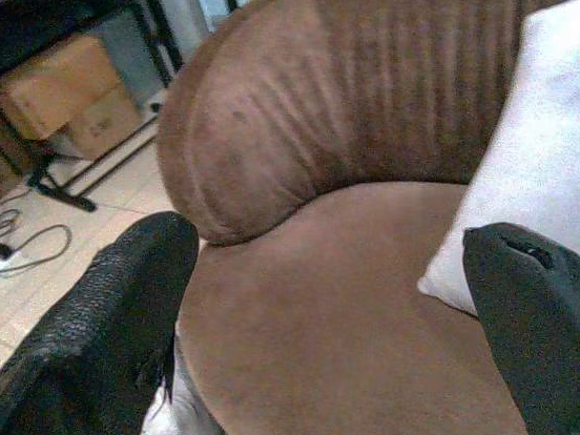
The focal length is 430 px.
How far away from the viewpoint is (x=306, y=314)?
1.856ft

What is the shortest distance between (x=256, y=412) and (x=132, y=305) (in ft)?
1.612

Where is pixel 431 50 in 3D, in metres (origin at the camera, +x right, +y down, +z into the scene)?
(0.213, -0.250, 0.626)

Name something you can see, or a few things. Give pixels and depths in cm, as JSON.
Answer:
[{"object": "pillow", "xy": [565, 154], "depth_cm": 39.8}]

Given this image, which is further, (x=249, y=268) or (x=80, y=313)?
(x=249, y=268)

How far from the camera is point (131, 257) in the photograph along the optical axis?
0.075 metres

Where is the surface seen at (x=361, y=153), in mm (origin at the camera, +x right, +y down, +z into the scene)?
(127, -111, 738)

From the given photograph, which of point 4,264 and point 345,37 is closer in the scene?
point 345,37

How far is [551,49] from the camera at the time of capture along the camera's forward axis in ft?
1.498

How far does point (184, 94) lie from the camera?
642mm

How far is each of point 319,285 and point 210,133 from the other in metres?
0.275

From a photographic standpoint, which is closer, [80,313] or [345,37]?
[80,313]

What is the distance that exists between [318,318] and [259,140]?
292mm

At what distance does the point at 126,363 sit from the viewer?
6.8 centimetres

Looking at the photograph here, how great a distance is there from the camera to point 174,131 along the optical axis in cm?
63.8

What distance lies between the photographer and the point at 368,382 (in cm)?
48.2

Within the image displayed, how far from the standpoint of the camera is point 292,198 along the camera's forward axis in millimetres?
744

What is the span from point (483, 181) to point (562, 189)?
9.6 cm
